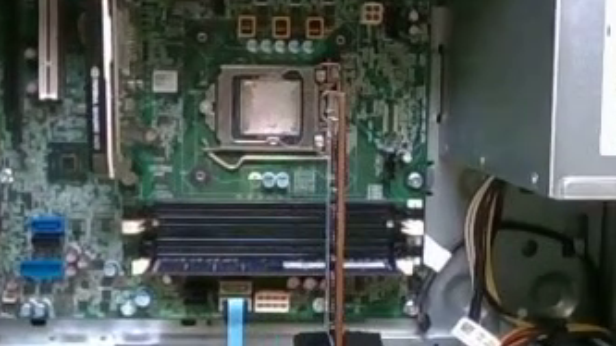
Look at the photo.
Question: Between saying the motherboard located at (161, 39) is on the photo's right and saying it is on the photo's left, which is the mistake, the first or the second? Format: JSON
Answer: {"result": "the first"}

Question: Assuming grippers parked at each side edge of the image and the closer one picks things up, will the right gripper pick up the motherboard located at (161, 39)? Format: JSON
Answer: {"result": "no"}

